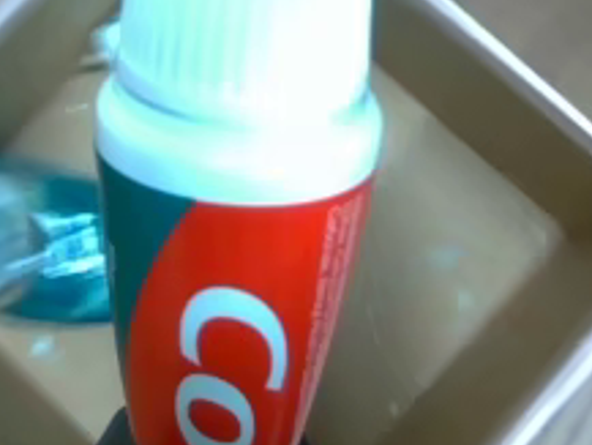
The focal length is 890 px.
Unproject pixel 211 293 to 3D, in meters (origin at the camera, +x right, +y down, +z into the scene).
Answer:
(-0.006, 0.005, 0.059)

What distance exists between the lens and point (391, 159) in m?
0.348

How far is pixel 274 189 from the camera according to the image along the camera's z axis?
5.6cm

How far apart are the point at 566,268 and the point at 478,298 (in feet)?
0.115

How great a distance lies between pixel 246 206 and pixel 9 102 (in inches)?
10.28

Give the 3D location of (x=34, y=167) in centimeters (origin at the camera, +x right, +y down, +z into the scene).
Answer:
(-10.1, -2.1, 33.1)

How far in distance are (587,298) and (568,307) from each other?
1.1 cm

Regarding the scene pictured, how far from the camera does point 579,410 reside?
351mm

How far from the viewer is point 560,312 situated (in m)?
0.300

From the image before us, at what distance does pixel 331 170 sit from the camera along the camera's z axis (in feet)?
0.186

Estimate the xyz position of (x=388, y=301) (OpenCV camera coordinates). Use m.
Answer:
(0.034, 0.029, 0.348)

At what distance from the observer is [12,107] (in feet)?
0.998

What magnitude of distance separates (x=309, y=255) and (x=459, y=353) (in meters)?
0.299

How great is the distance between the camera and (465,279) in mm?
349

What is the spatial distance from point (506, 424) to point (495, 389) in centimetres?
4.2

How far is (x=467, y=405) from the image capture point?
0.314 metres

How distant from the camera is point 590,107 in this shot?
0.353m
